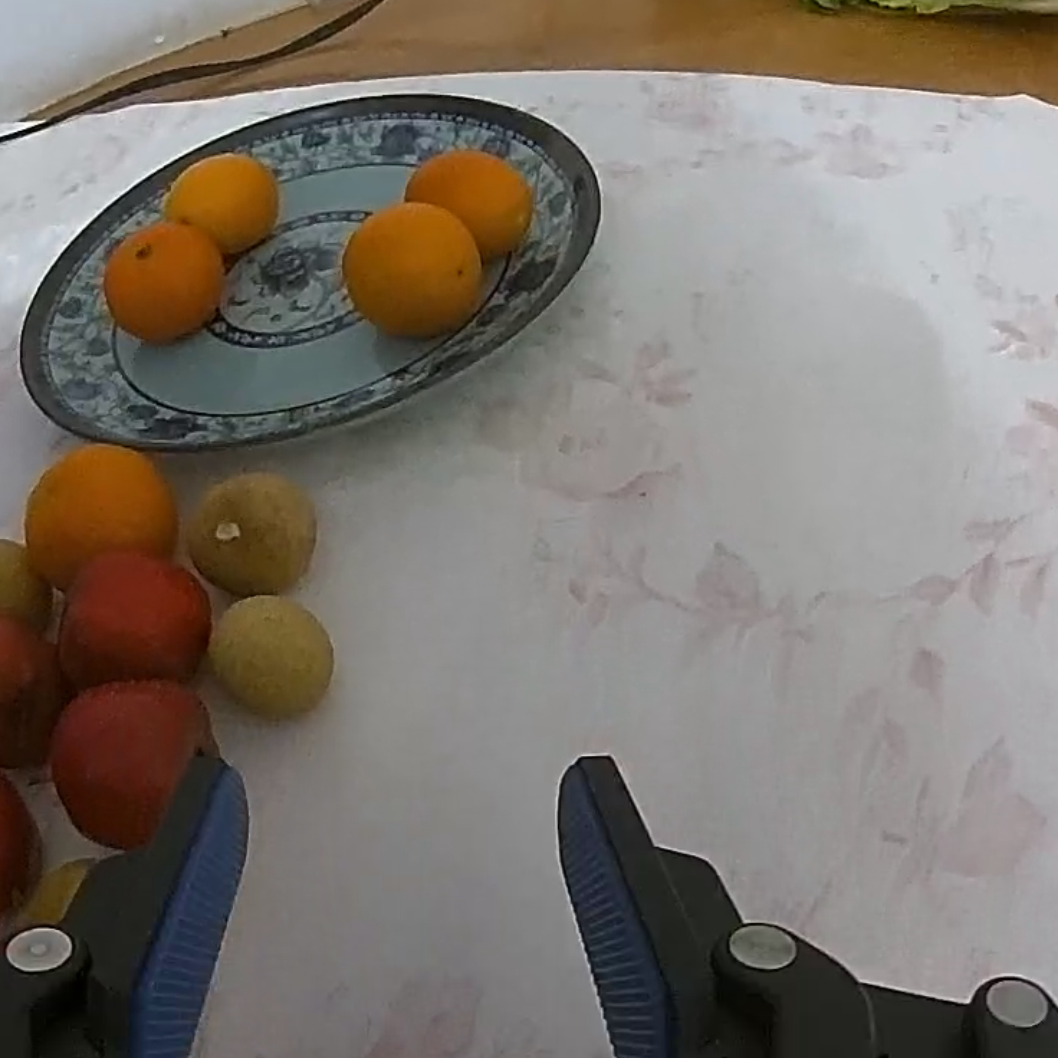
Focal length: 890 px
<question>How far should the jaws open to grab the small tan-green round fruit located at (273, 654)?</question>
<answer>1.0 inches</answer>
<question>If I'm looking through this camera, how far away is the small tan-green round fruit located at (273, 654)?</question>
<answer>6.4 inches</answer>
